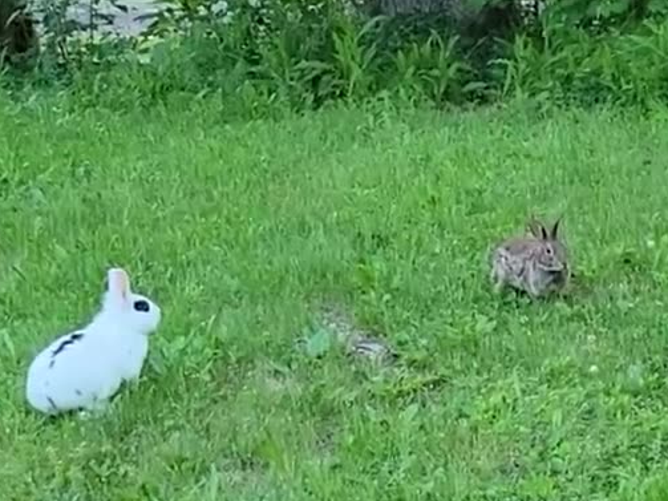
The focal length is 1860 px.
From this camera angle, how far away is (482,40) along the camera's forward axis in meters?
8.56

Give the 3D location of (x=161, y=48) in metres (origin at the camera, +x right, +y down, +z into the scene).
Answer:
(-0.81, -0.94, 8.81)

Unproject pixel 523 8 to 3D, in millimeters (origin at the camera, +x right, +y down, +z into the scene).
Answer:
(892, -1134, 8776)

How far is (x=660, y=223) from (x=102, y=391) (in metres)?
2.20

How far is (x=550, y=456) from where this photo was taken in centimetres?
426

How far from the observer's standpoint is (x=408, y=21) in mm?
8604

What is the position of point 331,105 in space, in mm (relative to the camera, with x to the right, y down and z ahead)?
(-10, -623, 8067)

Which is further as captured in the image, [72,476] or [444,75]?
[444,75]

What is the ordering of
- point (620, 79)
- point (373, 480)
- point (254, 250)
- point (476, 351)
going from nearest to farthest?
point (373, 480) < point (476, 351) < point (254, 250) < point (620, 79)

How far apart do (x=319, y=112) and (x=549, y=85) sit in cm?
99

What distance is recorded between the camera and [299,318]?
5.24 meters

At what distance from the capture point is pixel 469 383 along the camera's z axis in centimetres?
474

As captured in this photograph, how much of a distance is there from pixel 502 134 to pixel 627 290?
2046 millimetres

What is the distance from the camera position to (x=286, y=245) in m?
5.91

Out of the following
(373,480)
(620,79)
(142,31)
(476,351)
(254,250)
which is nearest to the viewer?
(373,480)

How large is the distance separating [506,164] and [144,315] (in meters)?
2.58

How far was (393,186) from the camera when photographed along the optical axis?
6.55 m

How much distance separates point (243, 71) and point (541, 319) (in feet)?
11.8

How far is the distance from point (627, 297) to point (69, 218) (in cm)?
202

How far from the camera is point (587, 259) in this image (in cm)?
565

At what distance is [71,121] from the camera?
7.89m

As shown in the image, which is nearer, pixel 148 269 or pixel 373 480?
pixel 373 480
